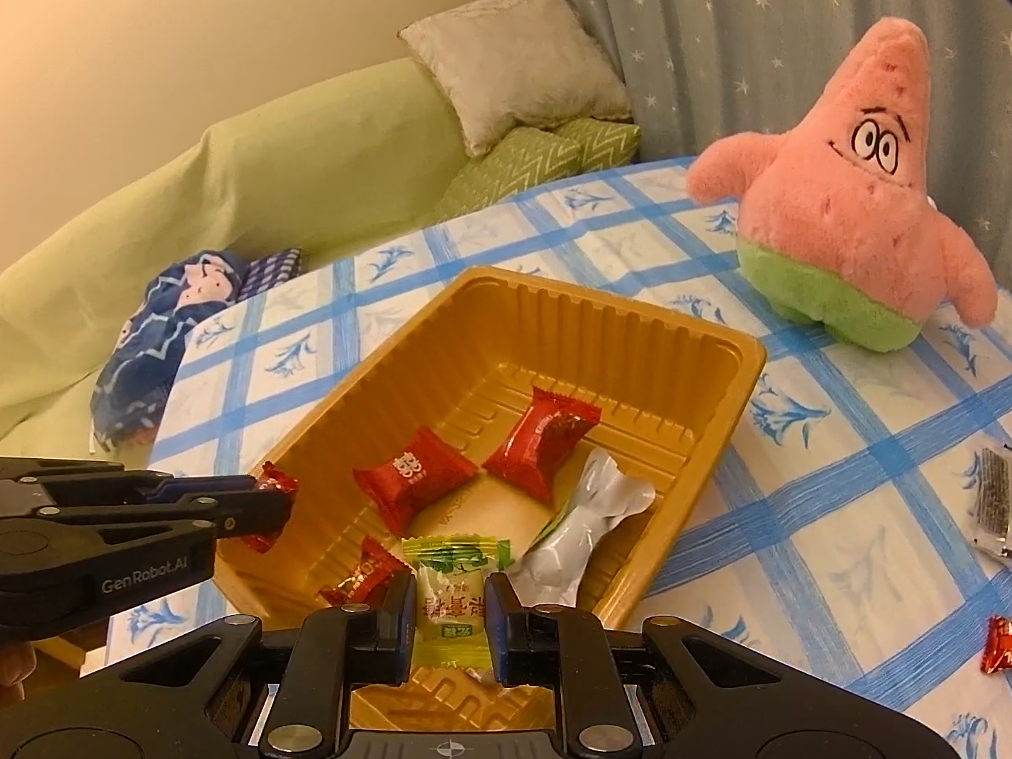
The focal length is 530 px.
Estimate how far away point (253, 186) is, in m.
1.13
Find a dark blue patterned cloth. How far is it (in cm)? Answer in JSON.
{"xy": [208, 282], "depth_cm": 105.5}
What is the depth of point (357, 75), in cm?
107.9
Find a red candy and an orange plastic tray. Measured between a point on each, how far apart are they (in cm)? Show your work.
Red candy: pixel (547, 433), depth ≈ 29.3 cm
Orange plastic tray: pixel (669, 379), depth ≈ 29.8 cm
Offset in the image plane ≈ 8.5 cm
Depth offset = 29.8 − 29.3 = 0.5 cm
Total distance = √(offset in the image plane² + depth offset²) = √(8.5² + 0.5²) = 8.5 cm
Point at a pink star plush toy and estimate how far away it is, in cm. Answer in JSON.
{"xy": [847, 244], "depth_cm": 23.3}
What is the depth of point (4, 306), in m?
1.20
